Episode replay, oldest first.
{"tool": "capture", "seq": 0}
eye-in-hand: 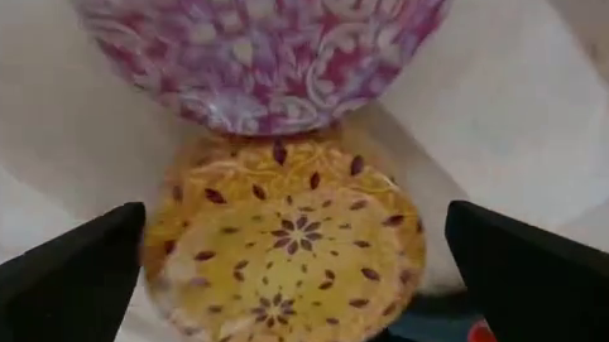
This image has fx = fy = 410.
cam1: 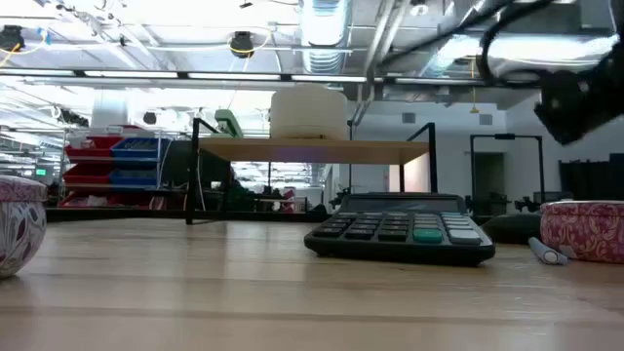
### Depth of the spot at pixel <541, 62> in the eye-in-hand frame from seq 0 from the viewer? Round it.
Somewhere near 11 centimeters.

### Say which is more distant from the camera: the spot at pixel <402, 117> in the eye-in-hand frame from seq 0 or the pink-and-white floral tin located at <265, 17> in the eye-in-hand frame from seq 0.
The spot at pixel <402, 117> in the eye-in-hand frame from seq 0 lies farther out.

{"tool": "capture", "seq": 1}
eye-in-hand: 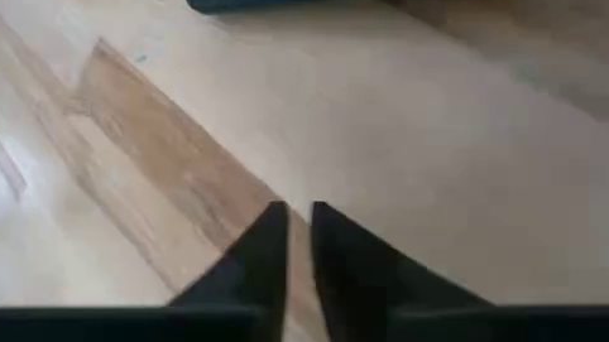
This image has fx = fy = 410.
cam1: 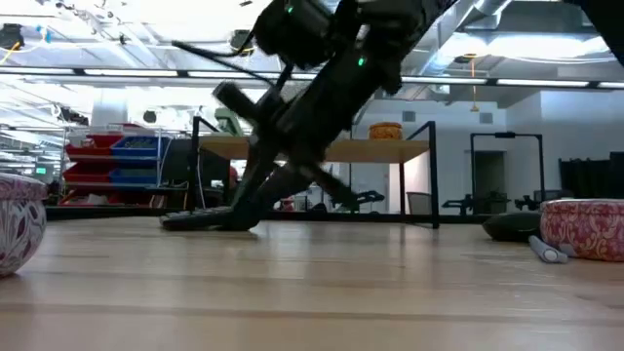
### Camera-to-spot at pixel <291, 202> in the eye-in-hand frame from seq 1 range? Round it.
Approximately 11 centimeters.

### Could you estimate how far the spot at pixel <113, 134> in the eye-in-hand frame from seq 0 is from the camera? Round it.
Somewhere near 11 centimeters.

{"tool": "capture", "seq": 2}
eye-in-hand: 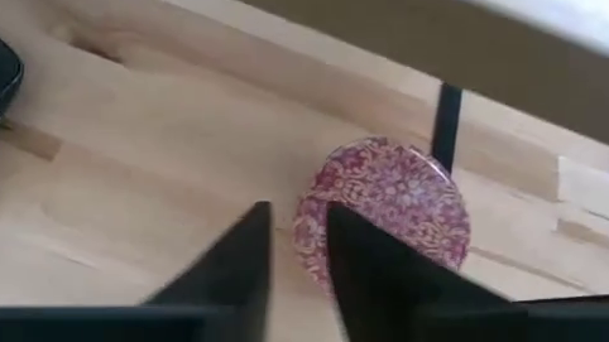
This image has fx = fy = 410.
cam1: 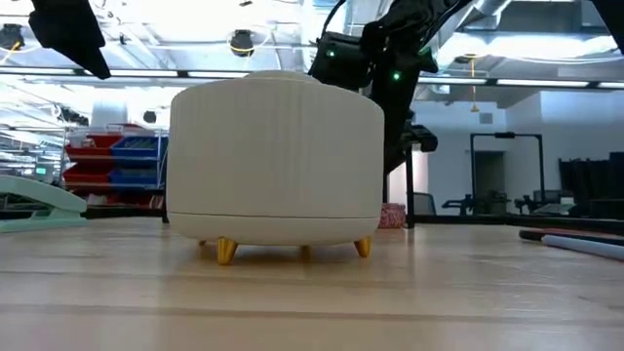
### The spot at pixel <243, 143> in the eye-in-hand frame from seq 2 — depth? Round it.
That's 19 centimeters.

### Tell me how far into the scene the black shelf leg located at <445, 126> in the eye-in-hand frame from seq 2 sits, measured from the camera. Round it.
22 centimeters.

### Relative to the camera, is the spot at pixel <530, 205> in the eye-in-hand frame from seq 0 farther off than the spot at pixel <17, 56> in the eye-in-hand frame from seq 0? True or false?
True

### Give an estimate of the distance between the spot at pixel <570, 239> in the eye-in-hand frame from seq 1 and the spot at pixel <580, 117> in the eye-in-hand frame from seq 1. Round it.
About 2 centimeters apart.

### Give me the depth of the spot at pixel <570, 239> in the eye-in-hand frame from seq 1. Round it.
I'd say 8 centimeters.

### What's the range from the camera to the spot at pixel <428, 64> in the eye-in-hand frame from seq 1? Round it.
Approximately 9 centimeters.

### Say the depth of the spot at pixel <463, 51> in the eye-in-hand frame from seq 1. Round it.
Looks like 9 centimeters.

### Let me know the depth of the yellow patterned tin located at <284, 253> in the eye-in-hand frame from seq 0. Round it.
The camera is 9 centimeters from the yellow patterned tin located at <284, 253> in the eye-in-hand frame from seq 0.

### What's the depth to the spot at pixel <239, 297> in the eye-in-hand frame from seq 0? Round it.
The depth is 9 centimeters.

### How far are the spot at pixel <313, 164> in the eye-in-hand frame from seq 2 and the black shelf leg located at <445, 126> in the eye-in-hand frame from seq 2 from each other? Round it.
It comes to 8 centimeters.

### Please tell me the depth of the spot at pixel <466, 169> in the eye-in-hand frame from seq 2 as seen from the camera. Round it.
21 centimeters or so.

